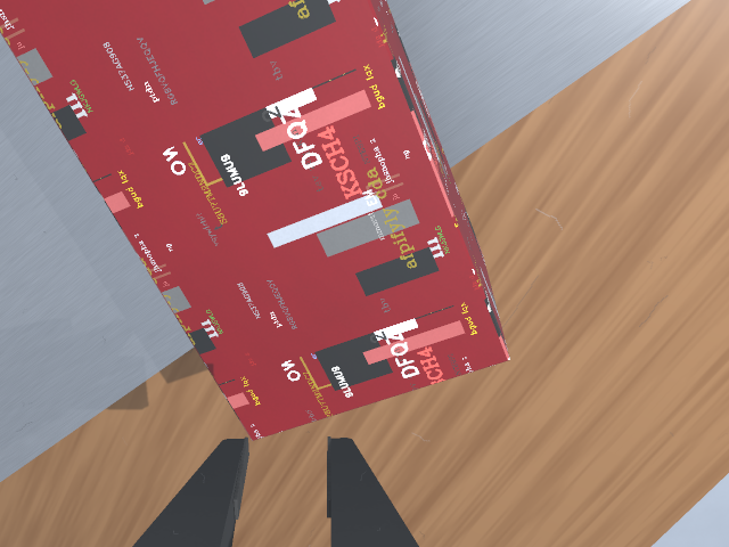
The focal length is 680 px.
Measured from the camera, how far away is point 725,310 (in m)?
0.32

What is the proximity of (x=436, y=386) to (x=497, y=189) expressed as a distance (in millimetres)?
107

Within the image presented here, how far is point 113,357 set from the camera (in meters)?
0.34

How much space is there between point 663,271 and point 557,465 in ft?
0.39

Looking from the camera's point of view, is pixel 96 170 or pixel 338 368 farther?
pixel 338 368

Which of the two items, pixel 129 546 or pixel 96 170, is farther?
pixel 129 546

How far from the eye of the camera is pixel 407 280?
0.722ft

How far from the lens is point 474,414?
0.35 meters

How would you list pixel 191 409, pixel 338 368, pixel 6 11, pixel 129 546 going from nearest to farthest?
pixel 6 11
pixel 338 368
pixel 191 409
pixel 129 546

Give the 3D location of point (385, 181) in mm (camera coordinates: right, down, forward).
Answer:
(6, -28, 205)

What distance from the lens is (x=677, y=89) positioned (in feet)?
0.90

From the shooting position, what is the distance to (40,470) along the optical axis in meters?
0.38

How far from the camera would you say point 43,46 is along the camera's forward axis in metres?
0.19

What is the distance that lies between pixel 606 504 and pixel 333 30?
11.93 inches

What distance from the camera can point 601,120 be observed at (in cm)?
28.1

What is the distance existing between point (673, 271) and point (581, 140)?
0.08m

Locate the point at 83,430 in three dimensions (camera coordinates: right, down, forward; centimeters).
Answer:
(-15.1, 8.4, 36.7)

